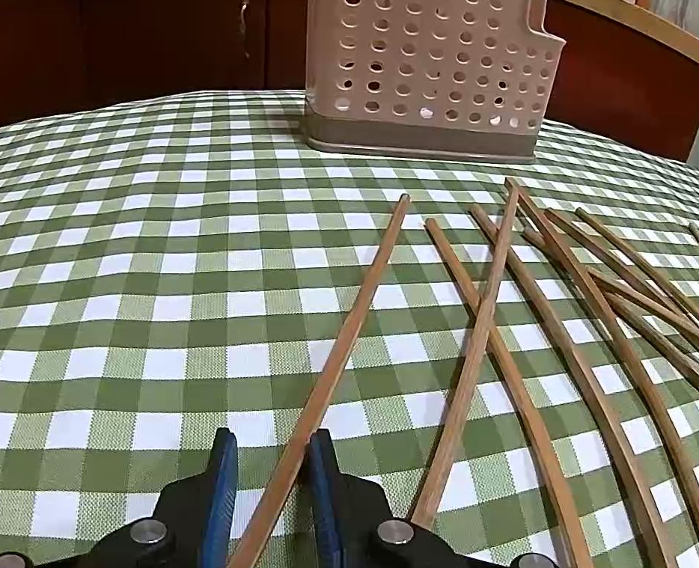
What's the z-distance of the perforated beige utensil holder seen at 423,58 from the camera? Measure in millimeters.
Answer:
Depth: 268 mm.
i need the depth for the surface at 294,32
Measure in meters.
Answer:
0.640 m or so.
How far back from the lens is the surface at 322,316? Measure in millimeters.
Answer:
It's 176 mm away.
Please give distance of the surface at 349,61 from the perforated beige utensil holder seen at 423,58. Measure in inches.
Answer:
Somewhere around 1.9 in.
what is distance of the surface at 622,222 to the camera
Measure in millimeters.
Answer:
About 296 mm from the camera.
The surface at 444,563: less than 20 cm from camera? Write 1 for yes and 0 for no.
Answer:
1
